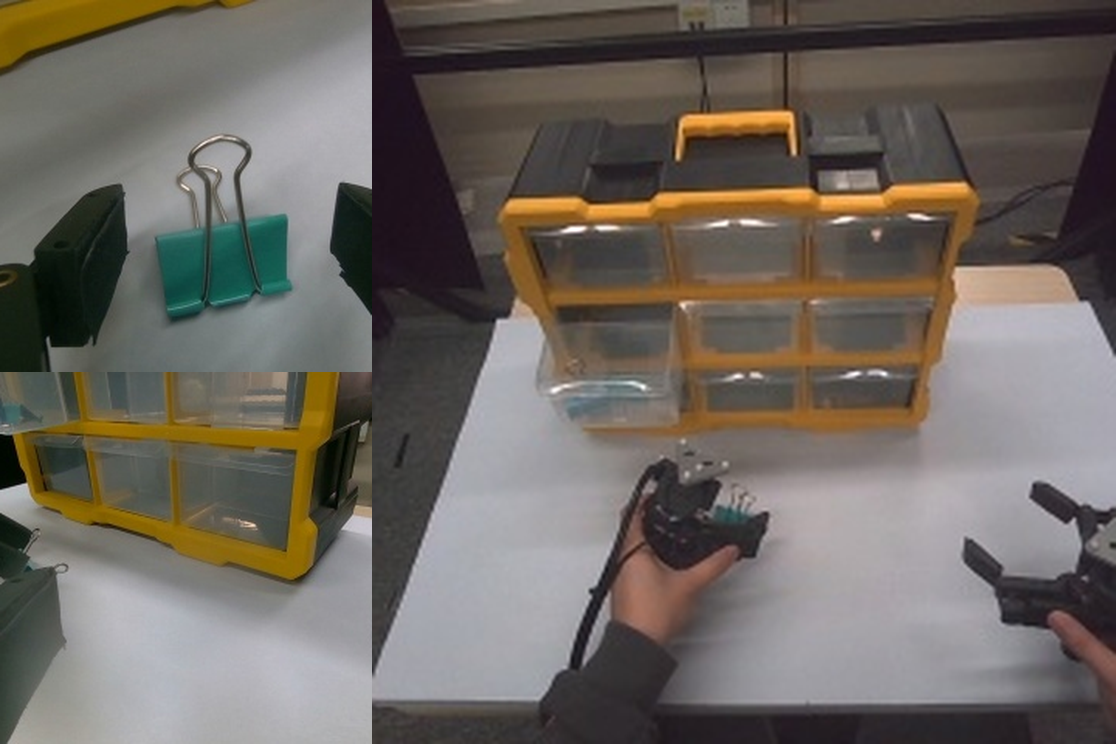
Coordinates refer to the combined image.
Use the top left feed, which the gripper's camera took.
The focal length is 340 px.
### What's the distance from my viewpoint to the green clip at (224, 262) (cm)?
10.8 cm

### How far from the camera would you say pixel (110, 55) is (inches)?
6.4 in

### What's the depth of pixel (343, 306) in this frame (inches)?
4.4 in

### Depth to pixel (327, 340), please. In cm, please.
10.7 cm

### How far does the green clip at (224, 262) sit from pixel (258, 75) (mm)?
99 mm

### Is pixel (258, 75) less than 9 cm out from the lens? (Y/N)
N

